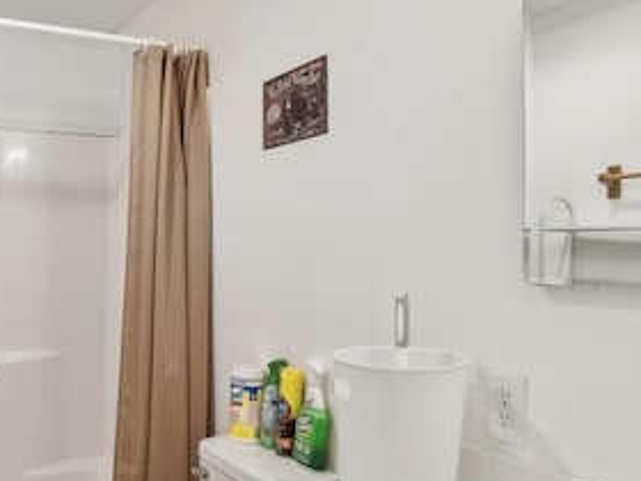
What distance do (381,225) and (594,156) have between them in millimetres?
452

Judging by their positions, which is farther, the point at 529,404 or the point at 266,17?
the point at 266,17

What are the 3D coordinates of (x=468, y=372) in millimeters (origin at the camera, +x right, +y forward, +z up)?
(250, 1226, -242)

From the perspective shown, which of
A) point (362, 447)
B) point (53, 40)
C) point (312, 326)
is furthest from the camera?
point (53, 40)

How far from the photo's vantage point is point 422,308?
138 cm

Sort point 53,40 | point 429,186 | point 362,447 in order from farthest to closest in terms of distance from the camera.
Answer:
point 53,40, point 429,186, point 362,447

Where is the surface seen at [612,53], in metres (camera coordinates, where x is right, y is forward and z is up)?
(0.42, 1.13, 0.27)

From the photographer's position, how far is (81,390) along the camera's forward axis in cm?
258

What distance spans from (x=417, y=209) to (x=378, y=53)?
37cm

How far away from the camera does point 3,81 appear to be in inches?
97.6

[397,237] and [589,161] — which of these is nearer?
[589,161]

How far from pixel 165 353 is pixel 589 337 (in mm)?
1193

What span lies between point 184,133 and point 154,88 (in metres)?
0.17

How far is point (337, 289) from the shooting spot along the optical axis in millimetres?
1573

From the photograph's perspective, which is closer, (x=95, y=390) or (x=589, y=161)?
(x=589, y=161)

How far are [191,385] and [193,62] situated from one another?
1021 millimetres

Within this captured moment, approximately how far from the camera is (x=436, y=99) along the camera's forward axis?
4.57 ft

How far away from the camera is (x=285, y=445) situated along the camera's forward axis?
61.8 inches

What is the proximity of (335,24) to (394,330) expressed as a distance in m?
0.75

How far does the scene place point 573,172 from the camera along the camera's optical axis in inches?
45.7

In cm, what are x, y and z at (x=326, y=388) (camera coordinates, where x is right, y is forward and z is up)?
(0, 159, -36)

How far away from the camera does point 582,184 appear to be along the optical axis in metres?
1.15

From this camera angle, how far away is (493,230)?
4.18 ft
